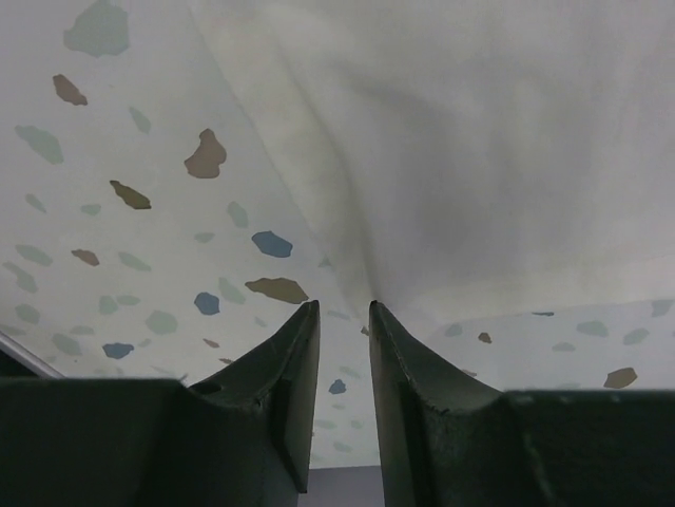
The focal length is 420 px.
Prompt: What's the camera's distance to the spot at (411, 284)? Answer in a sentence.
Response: Measured from the camera, the spot at (411, 284) is 17 centimeters away.

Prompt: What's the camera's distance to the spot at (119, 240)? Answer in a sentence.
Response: Measured from the camera, the spot at (119, 240) is 17 centimeters away.

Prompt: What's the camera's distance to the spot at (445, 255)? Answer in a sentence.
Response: Measured from the camera, the spot at (445, 255) is 16 centimeters away.

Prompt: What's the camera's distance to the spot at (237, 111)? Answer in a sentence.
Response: Measured from the camera, the spot at (237, 111) is 12 centimeters away.

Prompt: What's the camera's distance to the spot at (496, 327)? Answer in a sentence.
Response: Measured from the camera, the spot at (496, 327) is 18 centimeters away.

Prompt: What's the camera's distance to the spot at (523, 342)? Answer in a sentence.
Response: Measured from the camera, the spot at (523, 342) is 19 centimeters away.

